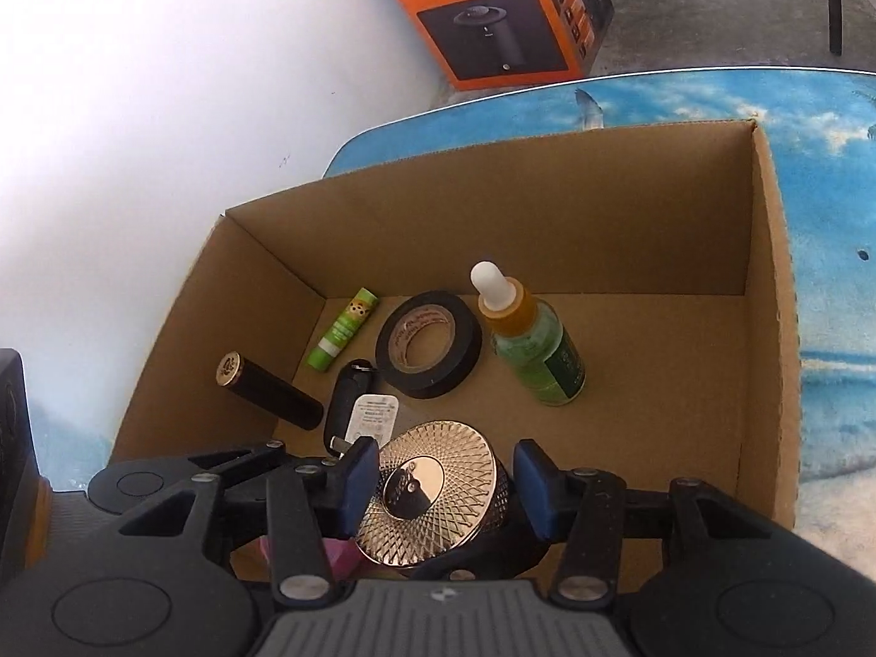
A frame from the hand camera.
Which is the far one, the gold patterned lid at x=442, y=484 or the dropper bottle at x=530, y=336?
the dropper bottle
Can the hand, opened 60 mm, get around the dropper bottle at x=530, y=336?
yes
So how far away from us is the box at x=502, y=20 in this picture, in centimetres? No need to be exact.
101 cm
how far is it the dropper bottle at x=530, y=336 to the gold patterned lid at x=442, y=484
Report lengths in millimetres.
81 mm
